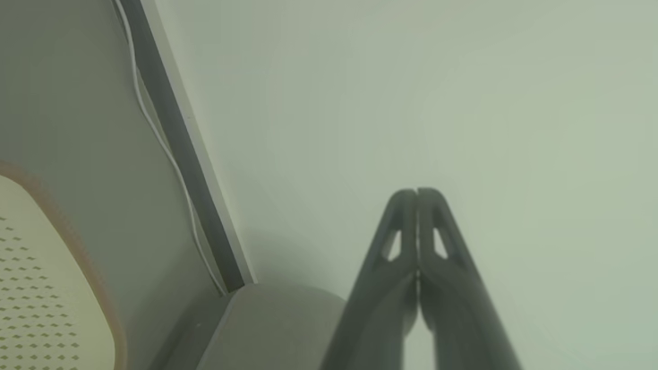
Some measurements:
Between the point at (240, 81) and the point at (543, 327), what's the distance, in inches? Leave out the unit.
32
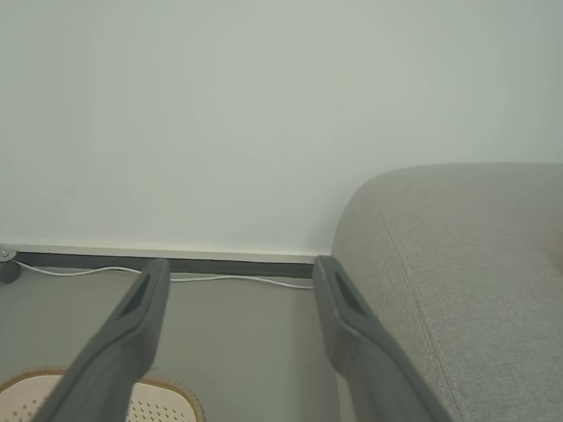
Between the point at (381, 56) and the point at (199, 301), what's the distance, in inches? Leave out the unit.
23
